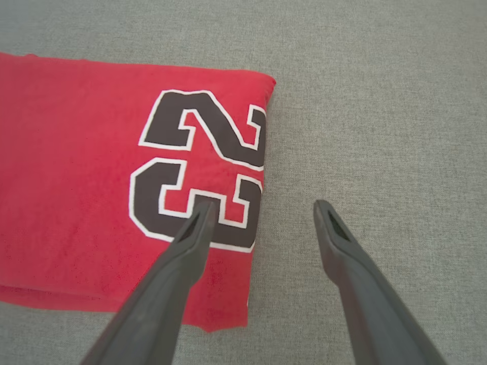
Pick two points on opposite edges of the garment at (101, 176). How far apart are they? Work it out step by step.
Actual size ~ 15.6 cm
Edges: (89, 310), (113, 64)
Size in pixels = sqrt((113 - 89)**2 + (310 - 64)**2) = 247 px
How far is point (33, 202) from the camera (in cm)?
13.4
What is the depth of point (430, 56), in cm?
20.8
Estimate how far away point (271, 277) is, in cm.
15.4
